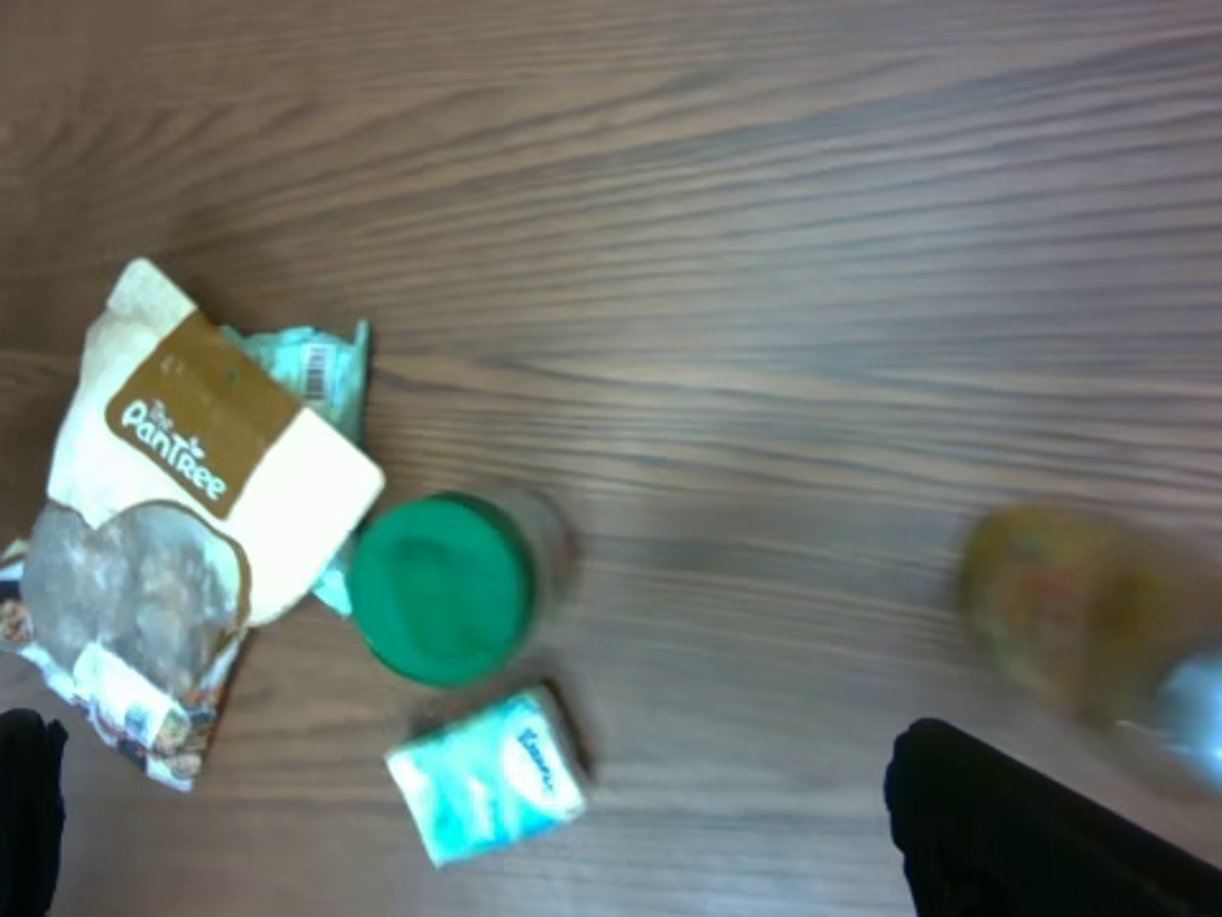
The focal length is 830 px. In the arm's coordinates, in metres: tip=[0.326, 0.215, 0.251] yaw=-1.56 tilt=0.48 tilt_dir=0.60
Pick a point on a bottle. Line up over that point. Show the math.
Bottle: at (1111, 622)
Going straight down, the gripper lands at: (671, 518)
Gap right in the picture ≈ 0.113 m
Gap up in the picture ≈ -0.008 m
Picture right, in the arm's axes = (cos(yaw), sin(yaw)) = (cos(-1.56), sin(-1.56)) = (0.011, -1.000)
Picture up, in the arm's axes = (-sin(yaw), cos(yaw)) = (1.000, 0.011)
Move = gap right × picture right + gap up × picture up = 0.113 × (0.011, -1.000) + (-0.008) × (1.000, 0.011) = (-0.007, -0.113) m
Goal = tip + move = (0.326, 0.215) + (-0.007, -0.113) = (0.319, 0.102) m
Distance to move = √((-0.007)² + (-0.113)²) = 0.113 m
Lined up before moving (within 0.02 m)? 0.113 ≥ 0.02, so no
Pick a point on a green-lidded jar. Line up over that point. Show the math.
Green-lidded jar: at (462, 561)
Going straight down, the gripper lands at: (671, 518)
Gap right in the picture ≈ -0.065 m
Gap up in the picture ≈ -0.008 m
Picture right, in the arm's axes = (cos(yaw), sin(yaw)) = (cos(-1.56), sin(-1.56)) = (0.011, -1.000)
Picture up, in the arm's axes = (-sin(yaw), cos(yaw)) = (1.000, 0.011)
Move = gap right × picture right + gap up × picture up = -0.065 × (0.011, -1.000) + (-0.008) × (1.000, 0.011) = (-0.009, 0.065) m
Goal = tip + move = (0.326, 0.215) + (-0.009, 0.065) = (0.317, 0.280) m
Distance to move = √((-0.009)² + 0.065²) = 0.066 m
Lined up before moving (within 0.02 m)? 0.066 ≥ 0.02, so no
